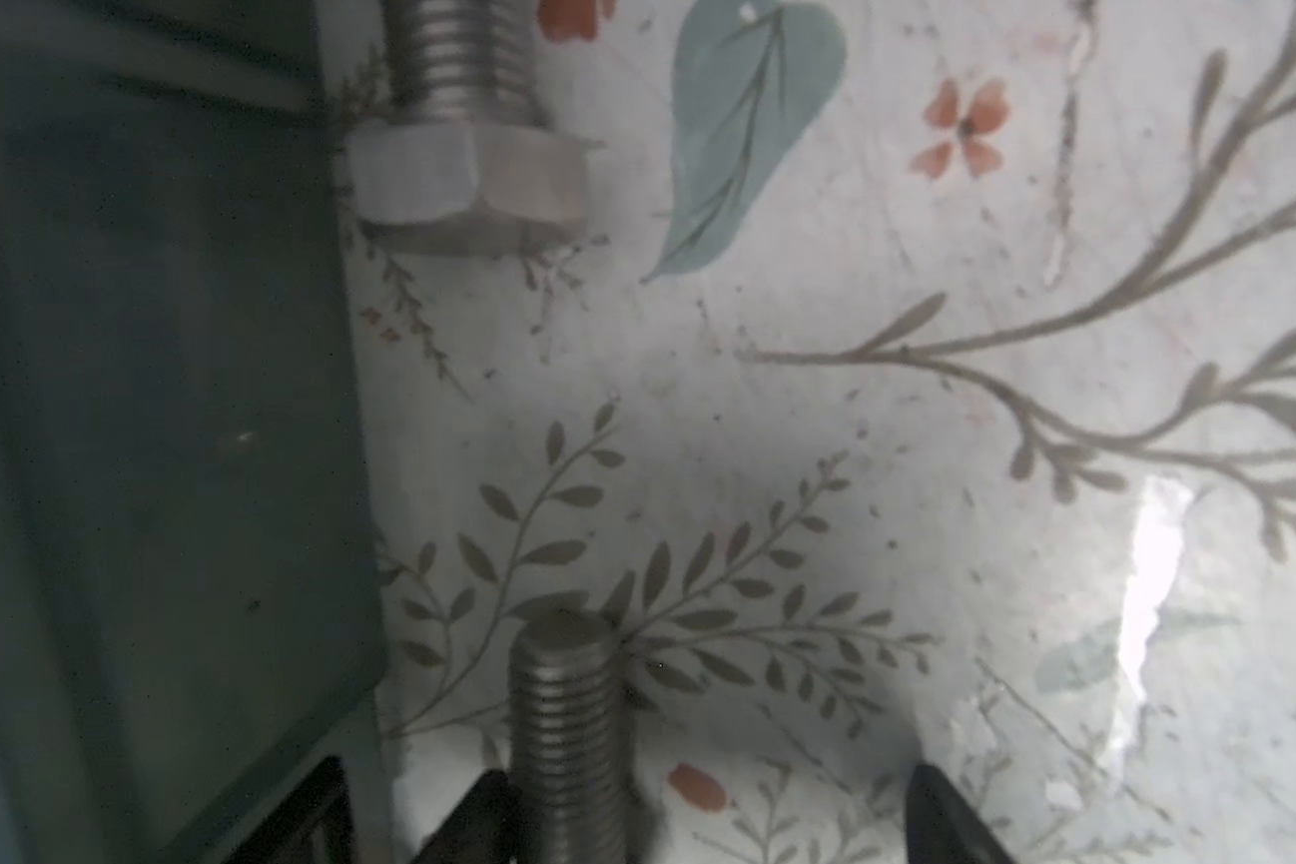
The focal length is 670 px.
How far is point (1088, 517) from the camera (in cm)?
8.4
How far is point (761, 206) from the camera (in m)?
0.083
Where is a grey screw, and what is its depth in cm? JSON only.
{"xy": [471, 180], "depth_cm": 6.5}
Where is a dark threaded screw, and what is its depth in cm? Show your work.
Position in the image: (564, 658)
Edge pixels: (511, 778), (628, 776)
Apparent size = sqrt((628 - 511)^2 + (778 - 776)^2) = 117 px
Physical size ≈ 1.6 cm
Distance from the camera = focal length * physical size / apparent size = 670 * 1.6 / 117 = 9.2 cm
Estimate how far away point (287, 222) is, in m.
0.081
